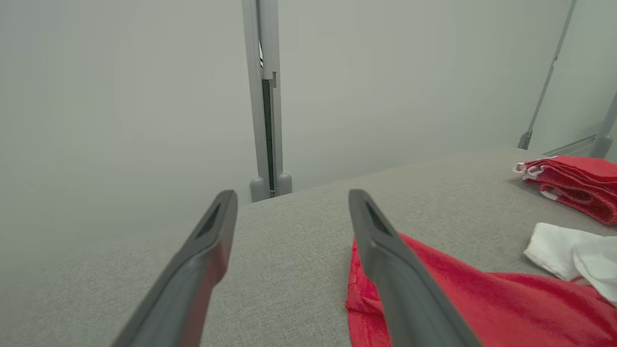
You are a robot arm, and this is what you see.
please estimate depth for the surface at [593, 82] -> 104.9 cm
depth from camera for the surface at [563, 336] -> 19.6 cm
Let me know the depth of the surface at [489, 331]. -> 21.6 cm
